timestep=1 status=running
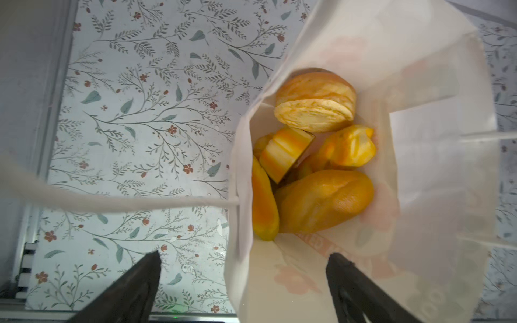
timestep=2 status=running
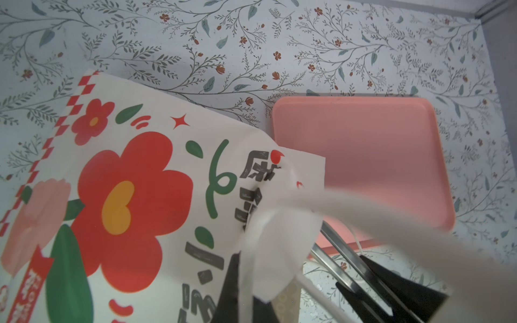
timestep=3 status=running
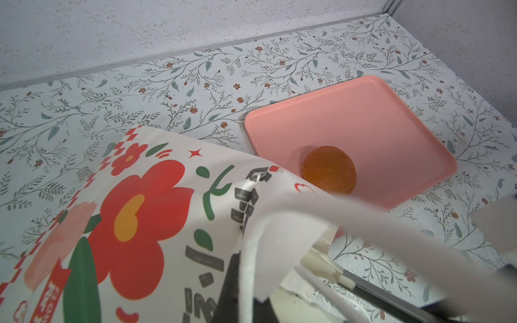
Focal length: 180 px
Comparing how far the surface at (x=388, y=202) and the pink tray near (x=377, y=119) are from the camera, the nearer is the surface at (x=388, y=202).
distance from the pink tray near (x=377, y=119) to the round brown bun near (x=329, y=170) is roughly 22.7 cm
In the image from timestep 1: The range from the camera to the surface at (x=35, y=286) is 30.4 cm.
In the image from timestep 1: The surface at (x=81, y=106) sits 32.9 cm from the camera.
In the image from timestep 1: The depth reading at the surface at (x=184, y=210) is 34.3 cm.
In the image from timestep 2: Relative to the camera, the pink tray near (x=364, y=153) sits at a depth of 36.2 cm.
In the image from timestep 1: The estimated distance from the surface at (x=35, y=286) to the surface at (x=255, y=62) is 54.6 cm.
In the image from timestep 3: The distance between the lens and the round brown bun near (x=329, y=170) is 29.8 cm.
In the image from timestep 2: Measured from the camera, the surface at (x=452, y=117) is 42.5 cm away.
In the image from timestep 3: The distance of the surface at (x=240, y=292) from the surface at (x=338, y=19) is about 78.2 cm.
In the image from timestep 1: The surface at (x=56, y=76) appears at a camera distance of 33.8 cm.
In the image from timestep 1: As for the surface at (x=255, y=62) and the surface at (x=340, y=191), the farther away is the surface at (x=255, y=62).
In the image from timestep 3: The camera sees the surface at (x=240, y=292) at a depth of 6.5 cm.
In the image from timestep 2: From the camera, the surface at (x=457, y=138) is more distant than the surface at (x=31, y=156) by 16.3 cm.
